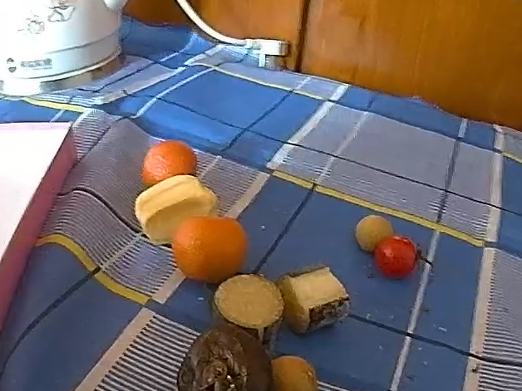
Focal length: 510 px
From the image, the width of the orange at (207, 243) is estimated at 4.0 cm.
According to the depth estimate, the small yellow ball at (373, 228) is 32.6 cm from the camera.
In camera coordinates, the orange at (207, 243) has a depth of 26.5 cm.
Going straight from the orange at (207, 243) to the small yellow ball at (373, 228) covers 11.1 cm.
